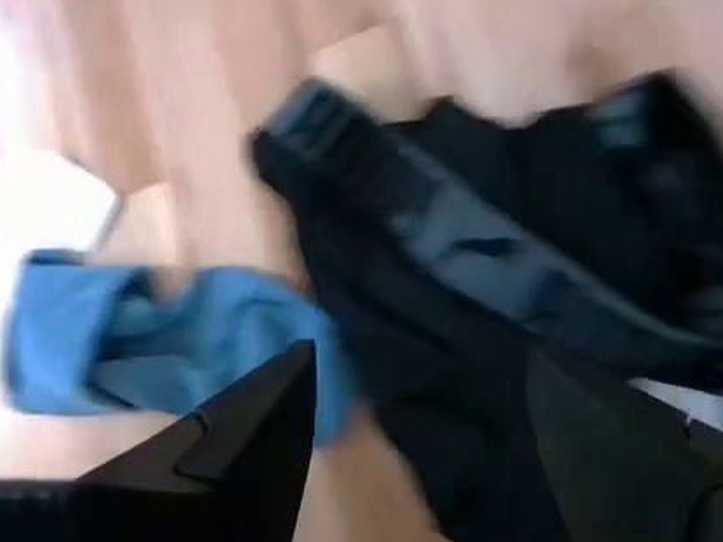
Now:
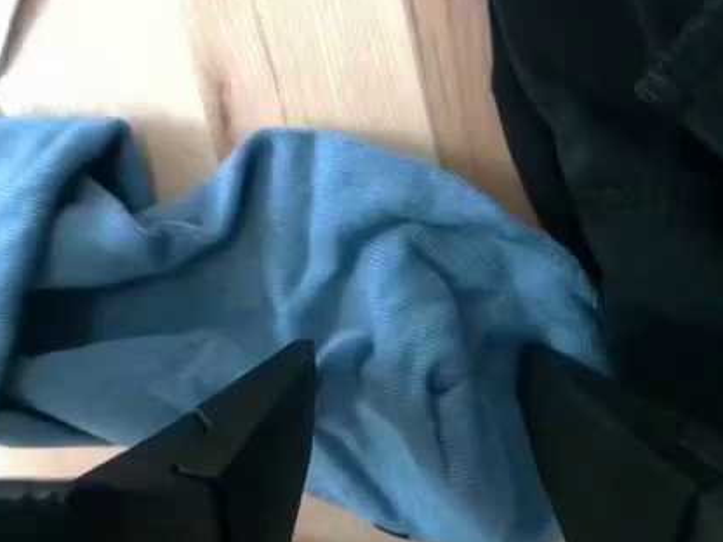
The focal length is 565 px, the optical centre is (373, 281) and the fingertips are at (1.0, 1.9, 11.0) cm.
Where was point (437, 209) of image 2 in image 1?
[269, 295]
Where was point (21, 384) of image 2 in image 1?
[97, 375]
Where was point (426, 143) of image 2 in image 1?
[263, 269]
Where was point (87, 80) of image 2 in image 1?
[134, 250]
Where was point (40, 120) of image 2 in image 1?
[115, 267]
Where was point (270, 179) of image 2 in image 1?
[206, 288]
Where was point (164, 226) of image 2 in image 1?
[162, 308]
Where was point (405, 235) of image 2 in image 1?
[258, 307]
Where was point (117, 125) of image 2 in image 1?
[144, 268]
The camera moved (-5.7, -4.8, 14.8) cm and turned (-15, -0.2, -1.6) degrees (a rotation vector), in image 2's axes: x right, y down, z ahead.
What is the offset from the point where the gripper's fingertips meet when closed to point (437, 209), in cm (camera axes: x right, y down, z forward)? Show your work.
Same point in image 1: (269, 295)
Lens distortion: small
With the camera's turn undone = (269, 295) rotated by (15, 0.2, 1.6) degrees = (270, 142)
Shift in x = 270 - 437 = -167 px
Pixels from centre = 270 - 373 = -103 px
Depth = (focal length * move right - pixels from centre * move ahead) / shift = (565 * (-5.7) - (-103) * 14.8) / (-167) = (-3220.5 - (-1524.4)) / (-167) = -1696.1 / (-167) = 10.2 cm
Right of the camera = (x - centre x) * depth / focal length = (437 - 373) * 10.2 / 565 = 1.2 cm
Down from the camera = (y - centre y) * depth / focal length = (209 - 281) * 10.2 / 565 = -1.3 cm
Offset = (right, down, depth) - fingertips = (1.2, -1.3, 10.2) - (1.0, 1.9, 11.0) = (0.2, -3.2, -0.8) cm
Between the fingers? no
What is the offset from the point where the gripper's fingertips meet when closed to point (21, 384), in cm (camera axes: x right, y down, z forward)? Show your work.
Same point in image 1: (97, 375)
Lens distortion: small
With the camera's turn undone = (97, 375) rotated by (15, 0.2, 1.6) degrees = (101, 218)
Shift in y = 218 - 384 = -166 px
Pixels from centre = 218 - 281 = -63 px
Depth = (focal length * move down - pixels from centre * move ahead) / shift = (565 * (-4.8) - (-63) * 14.8) / (-166) = (-2712 - (-932.4)) / (-166) = -1779.6 / (-166) = 10.7 cm
Right of the camera = (x - centre x) * depth / focal length = (21 - 373) * 10.7 / 565 = -6.7 cm
Down from the camera = (y - centre y) * depth / focal length = (384 - 281) * 10.7 / 565 = 2.0 cm
Offset = (right, down, depth) - fingertips = (-6.7, 2.0, 10.7) - (1.0, 1.9, 11.0) = (-7.7, 0.1, -0.3) cm
Between the fingers? no
